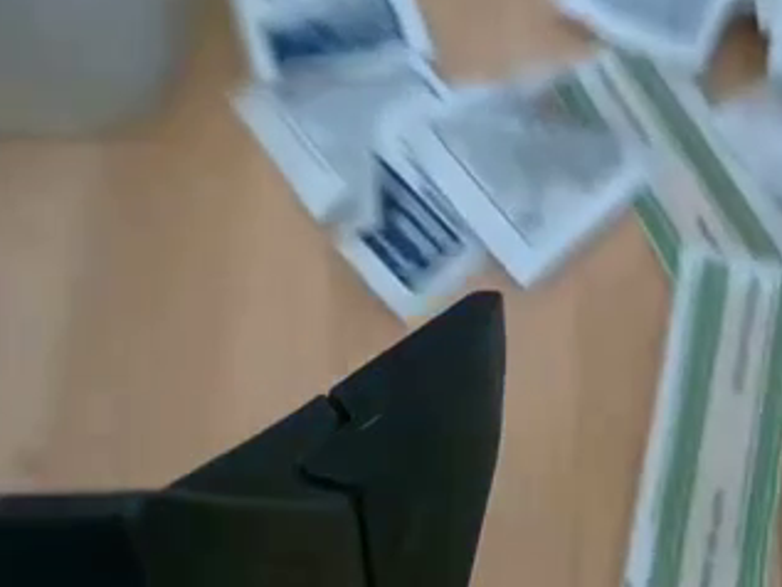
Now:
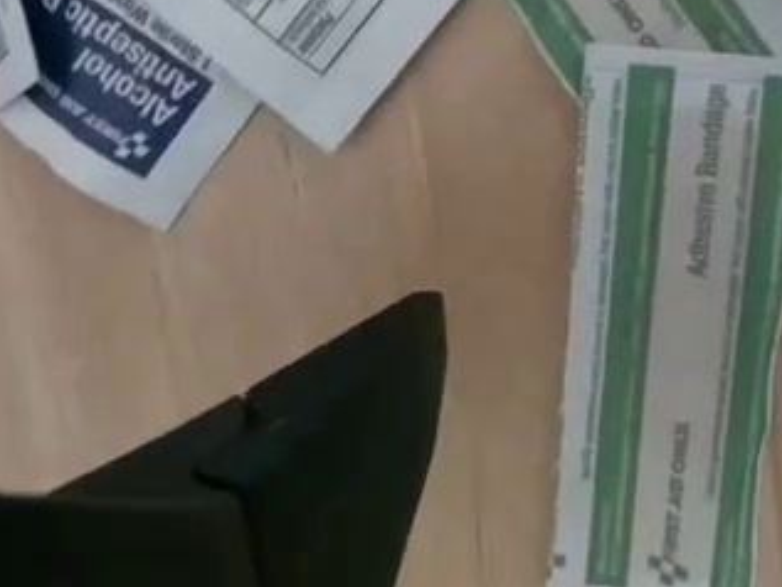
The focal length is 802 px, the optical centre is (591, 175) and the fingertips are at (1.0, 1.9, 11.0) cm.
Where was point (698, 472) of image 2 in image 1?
[728, 528]
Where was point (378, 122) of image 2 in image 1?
[556, 277]
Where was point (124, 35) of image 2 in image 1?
[424, 211]
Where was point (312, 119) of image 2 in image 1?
[520, 270]
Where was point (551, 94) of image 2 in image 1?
[657, 273]
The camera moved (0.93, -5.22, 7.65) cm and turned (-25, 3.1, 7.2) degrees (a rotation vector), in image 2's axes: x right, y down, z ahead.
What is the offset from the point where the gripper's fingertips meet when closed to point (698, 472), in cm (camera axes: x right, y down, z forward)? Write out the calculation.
In image 1: (728, 528)
Lens distortion: small
With the camera's turn undone = (728, 528) rotated by (25, -3.1, -7.2) degrees = (692, 142)
Shift in y = 142 − 472 = -330 px
Pixels from centre = 142 − 175 = -33 px
Depth = (focal length × move down − pixels from centre × move ahead) ÷ shift = (802 × (-5.22) − (-33) × 7.65) ÷ (-330) = (-4186.44 − (-252.45)) ÷ (-330) = -3933.99 ÷ (-330) = 11.9 cm
Right of the camera = (x − centre x) × depth ÷ focal length = (698 − 591) × 11.9 ÷ 802 = 1.6 cm
Down from the camera = (y − centre y) × depth ÷ focal length = (472 − 175) × 11.9 ÷ 802 = 4.4 cm
From the fingertips = (right, down, depth) − fingertips = (1.6, 4.4, 11.9) − (1.0, 1.9, 11.0) = (0.6, 2.5, 0.9) cm
Is that point where the fingertips would close? no
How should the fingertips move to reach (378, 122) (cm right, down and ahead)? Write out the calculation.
In image 1: (556, 277)
Lens distortion: small
With the camera's turn undone = (556, 277) rotated by (25, -3.1, -7.2) degrees = (500, -74)
Shift in y = -74 − 122 = -196 px
Pixels from centre = -74 − 175 = -249 px
Depth = (focal length × move down − pixels from centre × move ahead) ÷ shift = (802 × (-5.22) − (-249) × 7.65) ÷ (-196) = (-4186.44 − (-1904.85)) ÷ (-196) = -2281.59 ÷ (-196) = 11.6 cm
Right of the camera = (x − centre x) × depth ÷ focal length = (378 − 591) × 11.6 ÷ 802 = -3.1 cm
Down from the camera = (y − centre y) × depth ÷ focal length = (122 − 175) × 11.6 ÷ 802 = -0.8 cm
From the fingertips = (right, down, depth) − fingertips = (-3.1, -0.8, 11.6) − (1.0, 1.9, 11.0) = (-4.1, -2.7, 0.6) cm
Is that point where the fingertips would close? no
